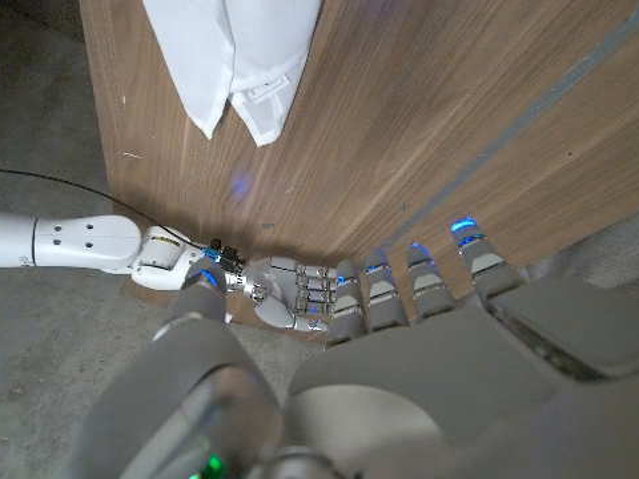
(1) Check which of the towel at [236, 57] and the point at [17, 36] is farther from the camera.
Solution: the point at [17, 36]
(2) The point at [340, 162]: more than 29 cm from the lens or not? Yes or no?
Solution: yes
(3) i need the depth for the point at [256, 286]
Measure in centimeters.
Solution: roughly 49 cm
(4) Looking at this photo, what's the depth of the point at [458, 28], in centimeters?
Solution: roughly 29 cm
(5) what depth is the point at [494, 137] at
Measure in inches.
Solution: roughly 15 in
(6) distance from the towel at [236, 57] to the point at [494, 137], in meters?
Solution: roughly 0.31 m
